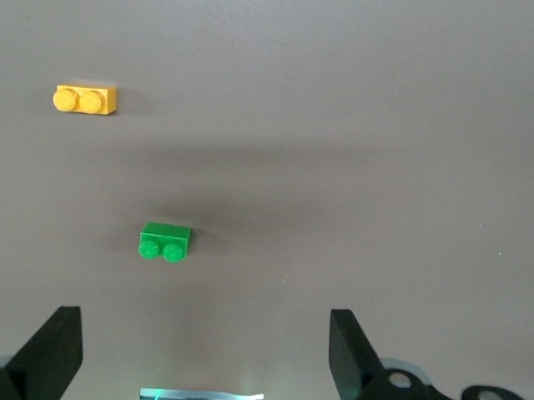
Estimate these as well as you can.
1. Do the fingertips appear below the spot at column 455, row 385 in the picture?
No.
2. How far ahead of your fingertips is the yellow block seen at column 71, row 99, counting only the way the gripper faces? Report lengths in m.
0.344 metres.
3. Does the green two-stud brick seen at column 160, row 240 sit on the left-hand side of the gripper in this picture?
Yes.
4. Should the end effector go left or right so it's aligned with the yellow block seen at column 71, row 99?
Left.
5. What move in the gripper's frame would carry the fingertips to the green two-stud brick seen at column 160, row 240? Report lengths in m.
Left by 0.087 metres, down by 0.076 metres and forward by 0.374 metres.
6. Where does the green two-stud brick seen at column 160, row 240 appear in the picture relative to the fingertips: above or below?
Above.
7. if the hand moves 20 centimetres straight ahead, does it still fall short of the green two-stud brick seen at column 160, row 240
Yes.
